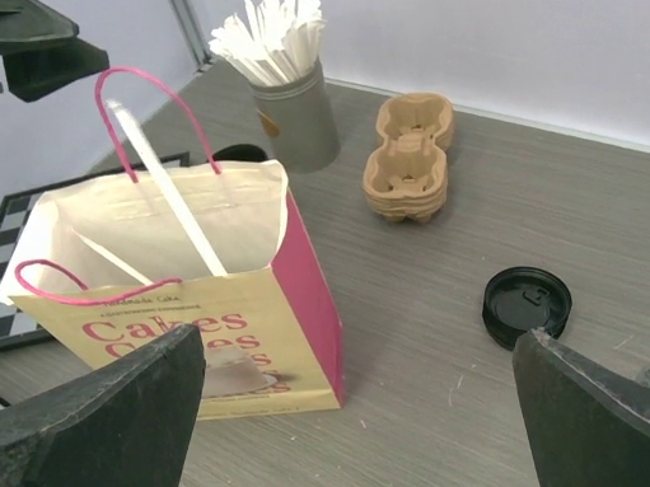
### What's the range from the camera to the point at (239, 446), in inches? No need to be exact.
23 inches.

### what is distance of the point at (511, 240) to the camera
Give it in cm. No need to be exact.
70 centimetres.

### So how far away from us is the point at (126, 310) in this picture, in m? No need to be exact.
0.43 metres.

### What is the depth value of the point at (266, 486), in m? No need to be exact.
0.56 metres.

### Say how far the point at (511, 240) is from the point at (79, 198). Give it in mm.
497 millimetres.

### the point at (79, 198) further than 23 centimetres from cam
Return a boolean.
True

